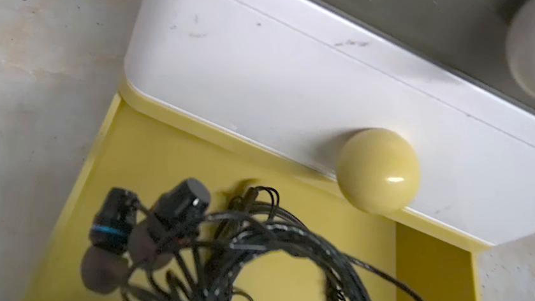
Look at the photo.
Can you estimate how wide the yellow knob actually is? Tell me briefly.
Probably around 3cm.

